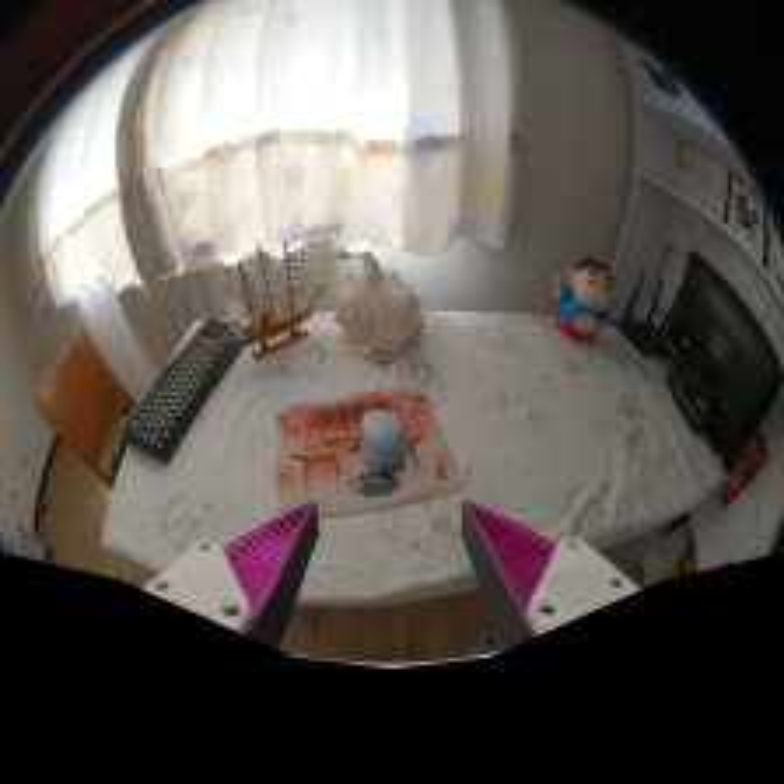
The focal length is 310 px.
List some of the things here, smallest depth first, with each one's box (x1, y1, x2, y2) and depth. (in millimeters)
- blue computer mouse: [360, 410, 406, 469]; 414 mm
- black keyboard: [122, 318, 242, 462]; 419 mm
- red mouse pad: [276, 388, 462, 518]; 459 mm
- large conch shell: [336, 252, 424, 360]; 552 mm
- wooden model ship: [234, 245, 326, 360]; 561 mm
- cartoon boy figurine: [553, 259, 612, 343]; 570 mm
- white radiator: [116, 266, 228, 371]; 786 mm

